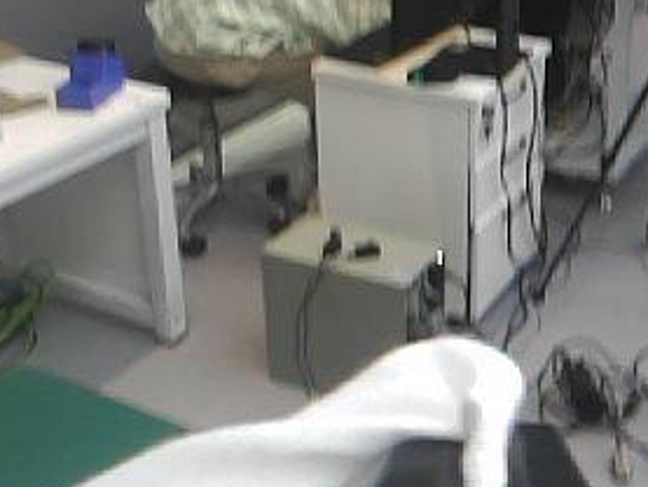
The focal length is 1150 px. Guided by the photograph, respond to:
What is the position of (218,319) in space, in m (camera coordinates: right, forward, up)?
(-0.236, 2.694, -0.172)

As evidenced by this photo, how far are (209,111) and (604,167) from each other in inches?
41.35

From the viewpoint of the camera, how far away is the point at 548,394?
2.335 metres

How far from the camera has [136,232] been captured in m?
2.562

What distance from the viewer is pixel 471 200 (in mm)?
2363

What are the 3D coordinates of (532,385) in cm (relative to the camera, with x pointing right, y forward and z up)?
(42.9, 236.6, -29.4)

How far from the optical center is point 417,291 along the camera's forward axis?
2.245m

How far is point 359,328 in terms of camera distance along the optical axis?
229.0cm

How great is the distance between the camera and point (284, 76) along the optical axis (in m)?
2.670

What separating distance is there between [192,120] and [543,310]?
3.920ft

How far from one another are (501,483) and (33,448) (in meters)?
1.007

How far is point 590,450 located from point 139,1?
5.243ft

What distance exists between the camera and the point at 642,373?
2368 mm

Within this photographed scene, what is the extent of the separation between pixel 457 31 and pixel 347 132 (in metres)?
0.379

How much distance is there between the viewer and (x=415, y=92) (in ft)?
7.584

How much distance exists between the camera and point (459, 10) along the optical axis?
253.6 cm

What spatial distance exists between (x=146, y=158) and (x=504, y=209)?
770 mm

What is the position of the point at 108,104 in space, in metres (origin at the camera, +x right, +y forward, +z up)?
(-0.408, 2.282, 0.268)
